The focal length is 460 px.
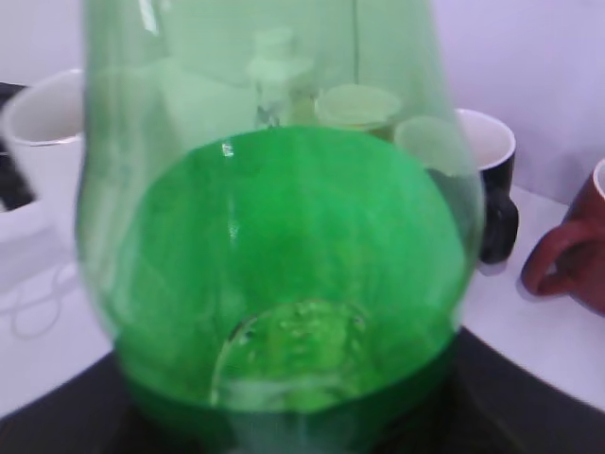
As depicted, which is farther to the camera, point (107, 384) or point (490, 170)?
point (490, 170)

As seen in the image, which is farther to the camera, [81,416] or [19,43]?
[19,43]

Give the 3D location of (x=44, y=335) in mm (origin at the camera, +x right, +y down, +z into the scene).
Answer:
(-173, 84, 312)

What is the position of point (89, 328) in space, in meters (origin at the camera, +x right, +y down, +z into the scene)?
(-0.142, 0.079, 0.309)

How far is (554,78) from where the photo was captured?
349 mm

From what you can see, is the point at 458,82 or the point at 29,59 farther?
the point at 29,59

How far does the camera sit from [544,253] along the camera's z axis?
0.931 feet

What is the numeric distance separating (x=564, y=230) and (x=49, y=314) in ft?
1.122

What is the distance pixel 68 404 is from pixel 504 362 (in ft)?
0.222

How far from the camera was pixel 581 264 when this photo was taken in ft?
0.944

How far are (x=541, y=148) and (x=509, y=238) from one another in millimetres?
132

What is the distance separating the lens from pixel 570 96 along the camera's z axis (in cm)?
34.8

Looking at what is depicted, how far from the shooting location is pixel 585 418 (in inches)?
2.38

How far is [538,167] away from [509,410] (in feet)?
1.241

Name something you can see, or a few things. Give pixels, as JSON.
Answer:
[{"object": "bottle", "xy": [274, 264]}]

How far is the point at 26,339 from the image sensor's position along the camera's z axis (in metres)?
0.311

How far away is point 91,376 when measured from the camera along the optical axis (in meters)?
0.075

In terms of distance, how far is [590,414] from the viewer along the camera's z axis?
61mm
